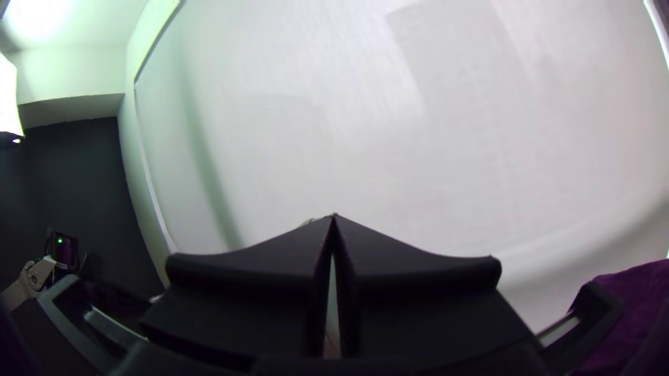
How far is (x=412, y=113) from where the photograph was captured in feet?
1.206

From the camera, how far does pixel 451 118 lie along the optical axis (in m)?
0.339

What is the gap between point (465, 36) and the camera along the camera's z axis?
0.303m

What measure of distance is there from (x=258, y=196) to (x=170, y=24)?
782 mm

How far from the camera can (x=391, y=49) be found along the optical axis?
1.192 ft

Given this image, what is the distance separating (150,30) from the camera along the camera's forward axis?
29.94 inches

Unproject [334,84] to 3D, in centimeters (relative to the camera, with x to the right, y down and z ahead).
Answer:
(-0.1, -13.6, 42.0)

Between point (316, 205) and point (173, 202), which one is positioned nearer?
point (316, 205)

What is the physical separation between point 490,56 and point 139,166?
4.617 feet

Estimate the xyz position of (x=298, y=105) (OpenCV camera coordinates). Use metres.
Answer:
(-0.072, -0.107, 0.461)

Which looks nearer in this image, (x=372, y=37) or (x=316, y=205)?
(x=372, y=37)

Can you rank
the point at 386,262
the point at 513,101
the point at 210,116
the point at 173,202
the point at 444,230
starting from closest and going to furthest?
the point at 386,262 < the point at 513,101 < the point at 444,230 < the point at 210,116 < the point at 173,202

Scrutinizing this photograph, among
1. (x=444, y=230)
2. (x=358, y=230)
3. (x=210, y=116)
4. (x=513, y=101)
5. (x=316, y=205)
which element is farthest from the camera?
(x=210, y=116)

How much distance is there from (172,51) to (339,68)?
689mm

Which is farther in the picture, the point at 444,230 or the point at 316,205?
the point at 316,205

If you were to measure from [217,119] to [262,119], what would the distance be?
0.555ft

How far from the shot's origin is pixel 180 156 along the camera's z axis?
2.277ft

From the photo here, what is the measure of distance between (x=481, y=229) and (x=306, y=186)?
34.3 centimetres

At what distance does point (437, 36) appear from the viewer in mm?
325

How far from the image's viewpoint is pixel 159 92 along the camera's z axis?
0.729 m

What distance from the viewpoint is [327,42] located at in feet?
1.351

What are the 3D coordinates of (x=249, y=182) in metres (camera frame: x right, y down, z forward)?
(-0.208, 0.057, 0.557)

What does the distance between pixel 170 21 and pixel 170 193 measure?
0.692 metres
